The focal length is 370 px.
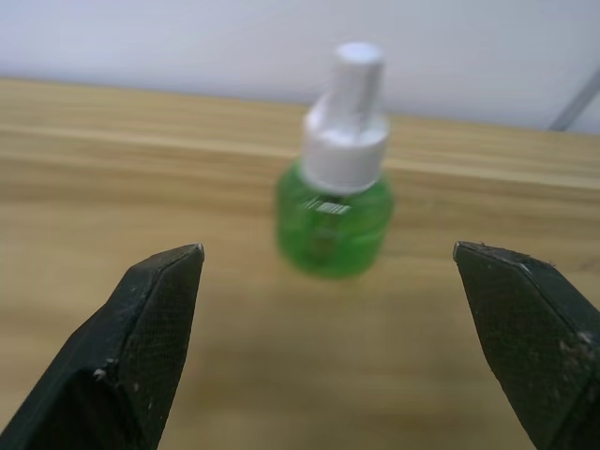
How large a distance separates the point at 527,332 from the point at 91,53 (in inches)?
10.12

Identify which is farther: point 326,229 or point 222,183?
point 222,183

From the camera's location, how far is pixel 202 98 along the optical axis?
9.60 inches

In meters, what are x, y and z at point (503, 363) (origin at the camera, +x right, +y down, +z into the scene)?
(0.043, 0.029, 0.076)

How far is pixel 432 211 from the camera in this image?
0.570 feet

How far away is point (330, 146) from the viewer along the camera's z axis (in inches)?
4.31

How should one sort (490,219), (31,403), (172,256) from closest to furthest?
(31,403), (172,256), (490,219)

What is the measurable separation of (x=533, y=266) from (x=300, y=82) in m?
0.182

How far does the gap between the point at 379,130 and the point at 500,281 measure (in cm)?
5.4

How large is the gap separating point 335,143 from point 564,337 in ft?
0.237

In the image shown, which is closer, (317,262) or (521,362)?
(521,362)

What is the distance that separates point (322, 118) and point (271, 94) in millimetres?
132

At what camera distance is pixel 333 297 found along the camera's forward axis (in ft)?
0.439

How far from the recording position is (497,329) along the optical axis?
0.079 metres

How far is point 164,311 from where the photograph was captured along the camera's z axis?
7.2cm

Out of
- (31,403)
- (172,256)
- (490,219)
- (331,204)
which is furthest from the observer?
(490,219)

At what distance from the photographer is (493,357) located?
8.0cm

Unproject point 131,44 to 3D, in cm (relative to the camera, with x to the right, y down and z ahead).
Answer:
(-9.8, -10.5, 21.4)

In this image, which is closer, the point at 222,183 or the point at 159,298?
the point at 159,298

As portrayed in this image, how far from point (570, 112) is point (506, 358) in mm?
223

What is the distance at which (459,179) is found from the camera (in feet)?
0.636

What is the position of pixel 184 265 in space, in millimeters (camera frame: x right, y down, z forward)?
(-27, 10, 86)

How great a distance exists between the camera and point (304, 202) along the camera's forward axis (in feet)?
0.408
